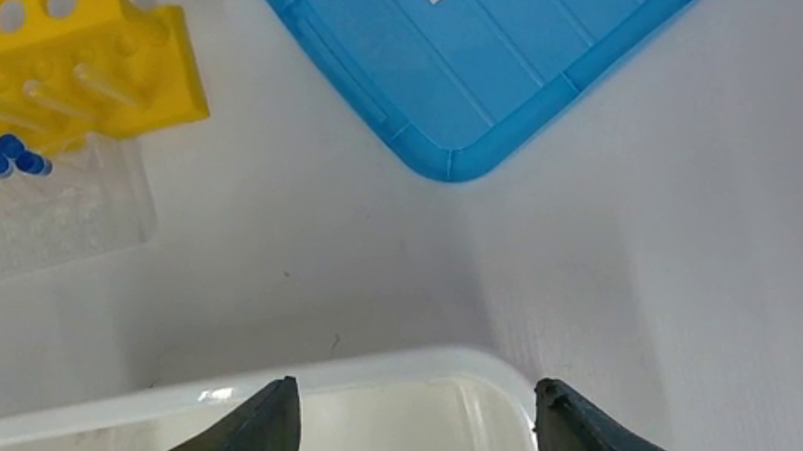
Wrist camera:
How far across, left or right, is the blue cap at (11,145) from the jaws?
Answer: 24.2 centimetres to the left
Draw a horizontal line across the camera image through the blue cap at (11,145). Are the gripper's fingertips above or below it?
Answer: below
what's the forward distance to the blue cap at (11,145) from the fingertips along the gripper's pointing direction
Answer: 24.4 centimetres
